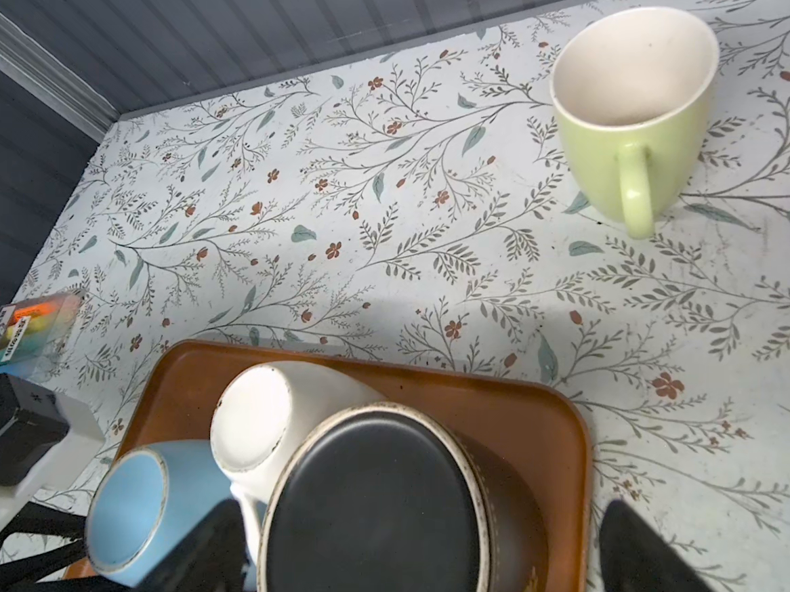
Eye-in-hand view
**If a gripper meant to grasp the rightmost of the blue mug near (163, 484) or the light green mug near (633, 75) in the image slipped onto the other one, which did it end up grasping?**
the blue mug

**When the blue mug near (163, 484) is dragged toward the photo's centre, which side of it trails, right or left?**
left

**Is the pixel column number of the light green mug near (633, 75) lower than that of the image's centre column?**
no

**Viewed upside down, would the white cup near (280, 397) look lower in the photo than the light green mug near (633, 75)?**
no

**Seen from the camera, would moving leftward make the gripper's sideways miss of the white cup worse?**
no

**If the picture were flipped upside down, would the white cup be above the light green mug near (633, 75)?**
yes

